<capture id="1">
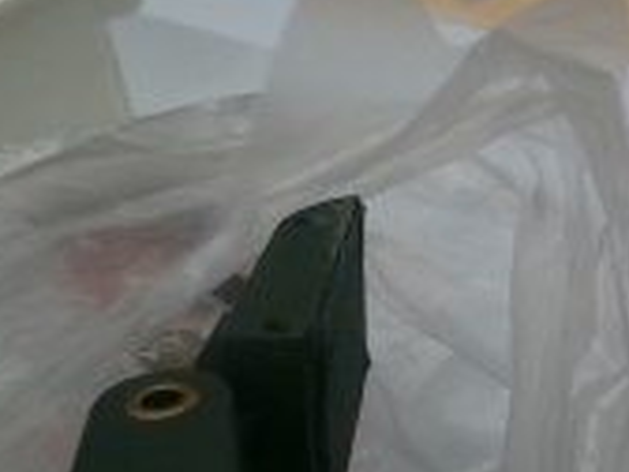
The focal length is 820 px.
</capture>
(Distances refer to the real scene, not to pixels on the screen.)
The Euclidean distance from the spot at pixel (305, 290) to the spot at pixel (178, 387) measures 1.6 cm.
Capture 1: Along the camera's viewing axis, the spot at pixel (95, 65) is 29.5 cm out.
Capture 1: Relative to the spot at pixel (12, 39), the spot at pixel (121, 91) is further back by 4.3 cm.
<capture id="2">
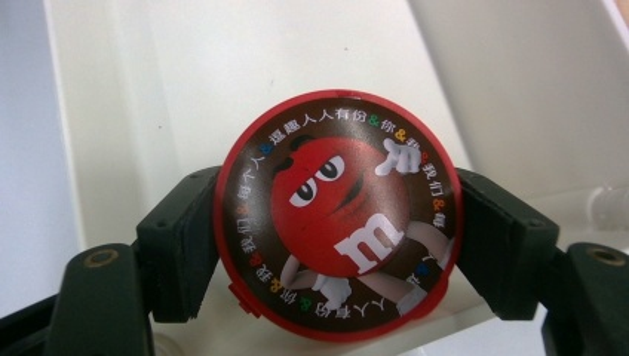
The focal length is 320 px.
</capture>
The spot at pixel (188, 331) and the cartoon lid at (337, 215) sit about 11.0 cm from each other.
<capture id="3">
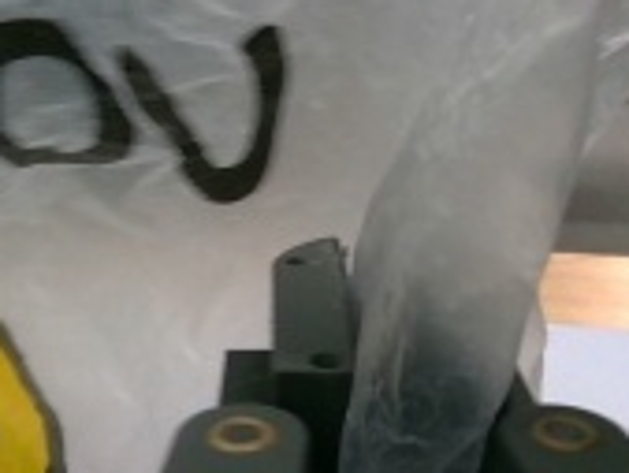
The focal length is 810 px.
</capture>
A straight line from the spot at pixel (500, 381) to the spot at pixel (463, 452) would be 0.8 cm long.
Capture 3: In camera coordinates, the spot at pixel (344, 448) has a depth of 8.2 cm.
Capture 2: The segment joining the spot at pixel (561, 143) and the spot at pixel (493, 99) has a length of 4.0 cm.
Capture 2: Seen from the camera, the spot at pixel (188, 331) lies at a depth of 14.2 cm.
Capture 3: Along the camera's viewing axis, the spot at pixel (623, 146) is 210.4 cm out.
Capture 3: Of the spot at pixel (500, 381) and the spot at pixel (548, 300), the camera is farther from the spot at pixel (548, 300).
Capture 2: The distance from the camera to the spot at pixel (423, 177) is 7.3 cm.
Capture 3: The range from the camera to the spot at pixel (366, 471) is 8.2 cm.
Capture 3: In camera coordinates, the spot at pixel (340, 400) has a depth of 8.2 cm.
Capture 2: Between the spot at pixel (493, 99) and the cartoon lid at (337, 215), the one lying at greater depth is the spot at pixel (493, 99).
